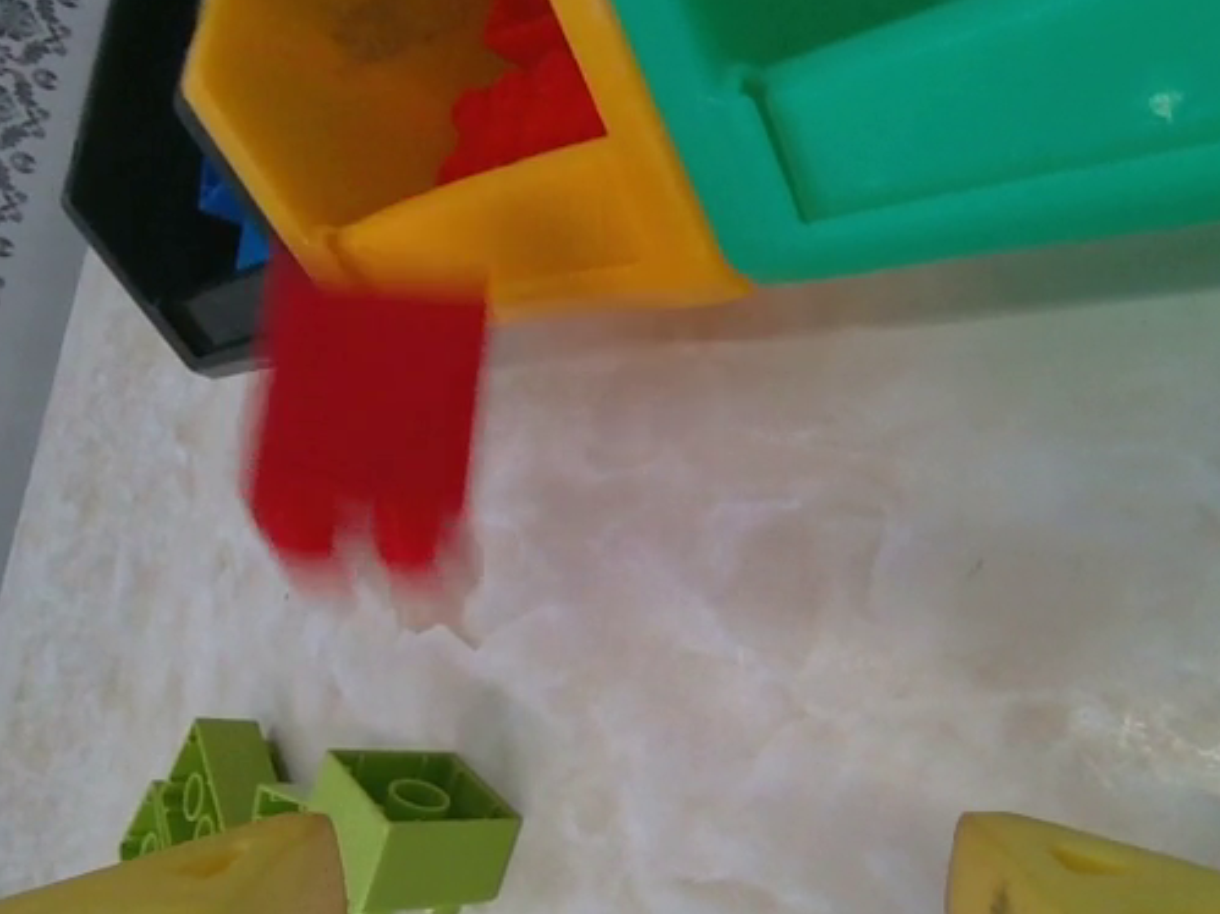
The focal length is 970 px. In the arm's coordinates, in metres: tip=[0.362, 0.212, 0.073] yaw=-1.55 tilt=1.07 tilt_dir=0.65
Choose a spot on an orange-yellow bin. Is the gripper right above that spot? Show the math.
Orange-yellow bin: pixel (338, 50)
Going straight down, the gripper lands at: (963, 851)
Offset right in the picture ≈ -0.097 m
Offset up in the picture ≈ 0.168 m
Picture right, in the arm's axes = (cos(yaw), sin(yaw)) = (cos(-1.55), sin(-1.55)) = (0.021, -1.000)
Picture up, in the arm's axes = (-sin(yaw), cos(yaw)) = (1.000, 0.021)
Move = offset right × picture right + offset up × picture up = -0.097 × (0.021, -1.000) + 0.168 × (1.000, 0.021) = (0.166, 0.101) m
New position = tip + move = (0.362, 0.212) + (0.166, 0.101) = (0.528, 0.313) m
Distance to move = √(0.166² + 0.101²) = 0.194 m
Lined up (within 0.02 m)? 0.194 ≥ 0.02, so no
